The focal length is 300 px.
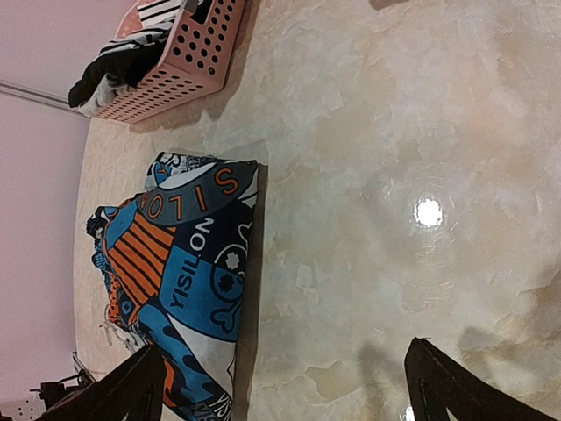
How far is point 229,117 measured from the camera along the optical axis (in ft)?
0.954

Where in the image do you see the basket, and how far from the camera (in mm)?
(198, 61), 270 mm

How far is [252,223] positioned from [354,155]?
102mm

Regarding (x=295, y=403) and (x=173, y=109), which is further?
(x=173, y=109)

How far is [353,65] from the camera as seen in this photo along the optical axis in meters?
0.205

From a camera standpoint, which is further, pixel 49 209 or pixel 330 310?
pixel 49 209

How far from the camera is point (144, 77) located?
25.5 cm

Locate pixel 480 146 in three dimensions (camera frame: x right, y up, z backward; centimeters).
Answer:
(11.4, 3.6, -14.3)

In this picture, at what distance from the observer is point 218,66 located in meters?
0.291

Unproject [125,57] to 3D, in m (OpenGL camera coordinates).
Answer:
(-0.149, 0.145, -0.234)

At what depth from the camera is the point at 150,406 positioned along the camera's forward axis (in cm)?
7.9

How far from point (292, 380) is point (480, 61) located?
0.258m

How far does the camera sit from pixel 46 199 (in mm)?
660

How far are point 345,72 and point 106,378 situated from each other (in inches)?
9.10

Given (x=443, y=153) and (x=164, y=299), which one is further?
(x=164, y=299)

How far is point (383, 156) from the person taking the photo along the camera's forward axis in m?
0.183

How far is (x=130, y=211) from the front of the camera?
10.44 inches

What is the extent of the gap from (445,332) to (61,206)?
91.3 cm
